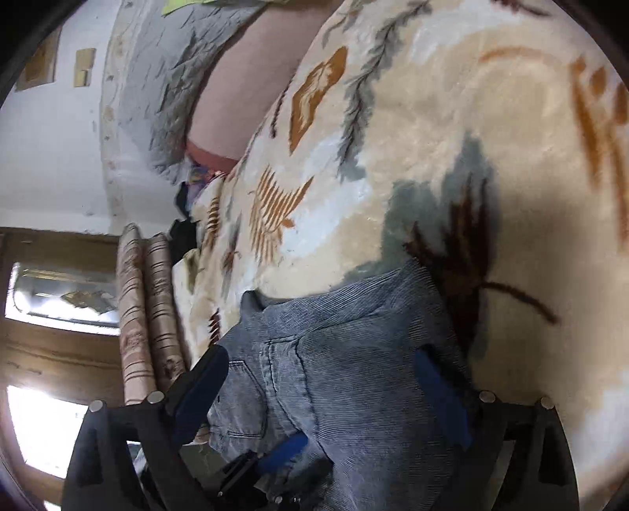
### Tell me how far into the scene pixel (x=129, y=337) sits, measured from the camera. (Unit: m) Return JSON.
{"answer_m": 0.509}

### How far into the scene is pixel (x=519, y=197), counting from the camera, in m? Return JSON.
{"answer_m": 0.066}

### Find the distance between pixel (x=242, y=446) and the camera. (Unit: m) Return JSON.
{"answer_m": 0.251}

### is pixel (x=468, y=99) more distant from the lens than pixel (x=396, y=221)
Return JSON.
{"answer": false}

